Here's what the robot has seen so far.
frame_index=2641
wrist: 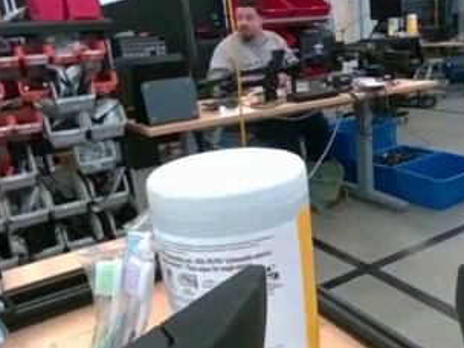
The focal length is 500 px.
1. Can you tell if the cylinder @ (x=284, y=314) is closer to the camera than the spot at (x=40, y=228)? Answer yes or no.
yes
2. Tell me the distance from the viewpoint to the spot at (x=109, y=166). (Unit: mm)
2214 mm
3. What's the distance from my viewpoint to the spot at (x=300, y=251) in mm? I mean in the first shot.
311 mm
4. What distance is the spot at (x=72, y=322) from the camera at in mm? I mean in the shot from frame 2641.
586 mm
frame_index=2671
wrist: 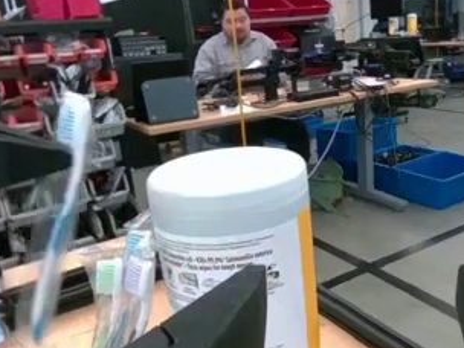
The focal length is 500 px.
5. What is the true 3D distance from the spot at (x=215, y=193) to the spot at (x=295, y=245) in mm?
62 mm
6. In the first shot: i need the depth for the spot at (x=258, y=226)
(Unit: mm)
293 mm
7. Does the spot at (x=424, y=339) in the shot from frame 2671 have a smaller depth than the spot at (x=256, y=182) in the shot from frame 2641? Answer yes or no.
no
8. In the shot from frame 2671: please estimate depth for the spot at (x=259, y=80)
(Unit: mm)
2667 mm
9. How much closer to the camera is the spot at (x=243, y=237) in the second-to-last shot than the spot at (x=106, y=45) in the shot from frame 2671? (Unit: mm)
1884 mm
